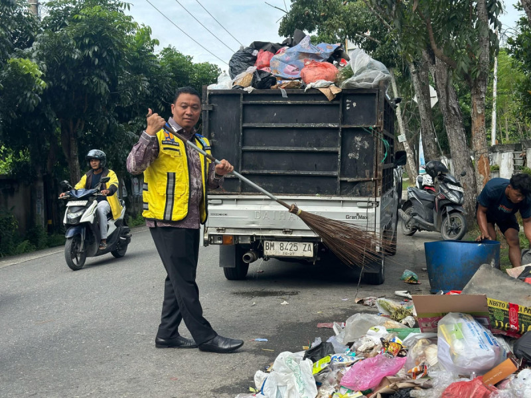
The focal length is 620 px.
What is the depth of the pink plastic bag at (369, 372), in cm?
374.4
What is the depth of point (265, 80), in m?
7.387
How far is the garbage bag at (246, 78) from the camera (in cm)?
754.3
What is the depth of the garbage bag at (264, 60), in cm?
839.1
